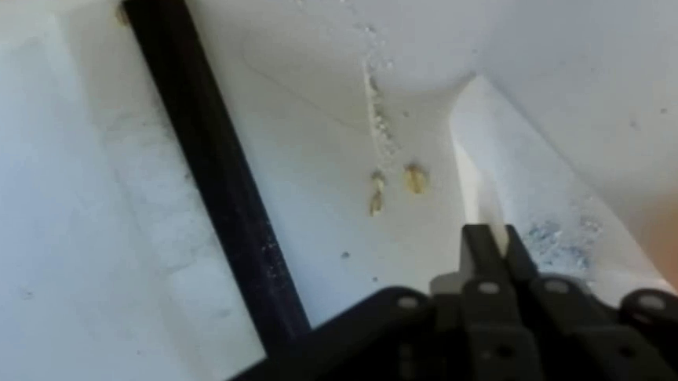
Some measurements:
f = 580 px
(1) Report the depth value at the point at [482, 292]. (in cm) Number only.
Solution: 12.3
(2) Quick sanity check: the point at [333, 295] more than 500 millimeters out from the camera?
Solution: nope
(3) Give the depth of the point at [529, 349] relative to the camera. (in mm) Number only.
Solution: 96
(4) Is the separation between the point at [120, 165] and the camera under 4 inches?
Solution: nope
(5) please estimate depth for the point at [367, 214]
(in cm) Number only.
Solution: 20.2
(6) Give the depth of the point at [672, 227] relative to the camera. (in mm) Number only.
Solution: 197
